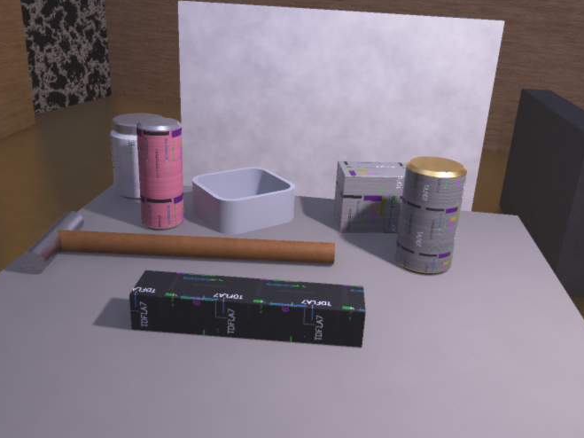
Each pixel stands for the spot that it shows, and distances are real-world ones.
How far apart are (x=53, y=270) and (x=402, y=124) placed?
0.75m

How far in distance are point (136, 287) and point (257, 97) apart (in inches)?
28.04

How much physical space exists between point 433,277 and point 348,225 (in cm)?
14.0

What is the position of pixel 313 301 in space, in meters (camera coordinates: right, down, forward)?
(0.019, 0.073, 0.501)

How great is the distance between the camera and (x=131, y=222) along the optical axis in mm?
730

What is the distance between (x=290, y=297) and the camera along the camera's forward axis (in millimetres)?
504

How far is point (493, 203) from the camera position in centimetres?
260.4

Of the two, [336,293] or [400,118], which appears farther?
[400,118]

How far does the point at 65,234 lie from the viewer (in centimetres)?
63.3

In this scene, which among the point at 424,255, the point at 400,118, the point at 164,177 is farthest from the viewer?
the point at 400,118

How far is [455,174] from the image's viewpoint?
588mm

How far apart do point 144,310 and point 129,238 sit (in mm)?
150

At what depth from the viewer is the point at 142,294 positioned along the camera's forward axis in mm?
498

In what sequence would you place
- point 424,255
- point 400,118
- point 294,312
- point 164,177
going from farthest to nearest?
point 400,118 → point 164,177 → point 424,255 → point 294,312

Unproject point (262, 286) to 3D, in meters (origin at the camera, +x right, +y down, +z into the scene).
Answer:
(-0.027, 0.062, 0.519)

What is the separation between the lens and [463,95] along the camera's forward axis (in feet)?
3.58

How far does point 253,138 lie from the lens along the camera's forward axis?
1.18 metres

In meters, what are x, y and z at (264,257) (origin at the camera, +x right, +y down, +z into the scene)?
(-0.031, 0.043, 0.634)

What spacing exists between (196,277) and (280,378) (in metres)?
0.13

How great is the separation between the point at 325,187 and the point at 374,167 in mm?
469

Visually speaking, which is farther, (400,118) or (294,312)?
(400,118)

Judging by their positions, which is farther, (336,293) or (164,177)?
(164,177)

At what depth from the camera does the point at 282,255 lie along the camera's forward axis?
0.63 metres
